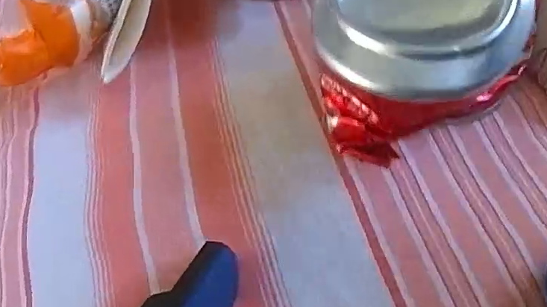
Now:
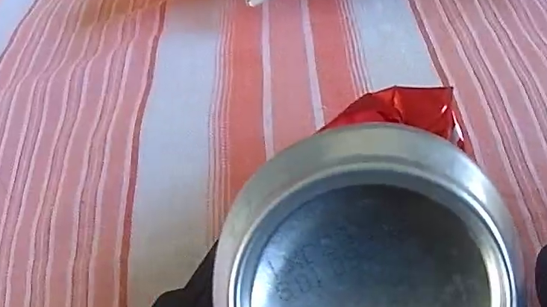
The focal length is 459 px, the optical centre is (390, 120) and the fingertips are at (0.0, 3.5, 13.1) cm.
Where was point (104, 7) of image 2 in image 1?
out of view
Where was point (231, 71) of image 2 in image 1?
[102, 154]
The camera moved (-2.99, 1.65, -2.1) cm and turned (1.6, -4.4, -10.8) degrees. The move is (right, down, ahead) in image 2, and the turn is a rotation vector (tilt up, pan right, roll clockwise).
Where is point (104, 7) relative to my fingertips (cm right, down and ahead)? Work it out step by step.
In image 1: out of view, so can't triangulate
Estimated depth ≈ 18.1 cm
Right of the camera ≈ -13.5 cm
Down from the camera ≈ -5.4 cm
From the fingertips = (right, down, depth) - fingertips = (-13.5, -5.4, 18.1) - (0.0, 3.5, 13.1) = (-13.5, -8.9, 5.0) cm
Between the fingers? no
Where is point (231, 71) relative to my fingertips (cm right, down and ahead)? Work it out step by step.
In image 1: (102, 154)
Lens distortion: too large to triangulate
Estimated depth ≈ 16.2 cm
Right of the camera ≈ -5.9 cm
Down from the camera ≈ -1.8 cm
From the fingertips = (right, down, depth) - fingertips = (-5.9, -1.8, 16.2) - (0.0, 3.5, 13.1) = (-5.9, -5.3, 3.1) cm
Between the fingers? no
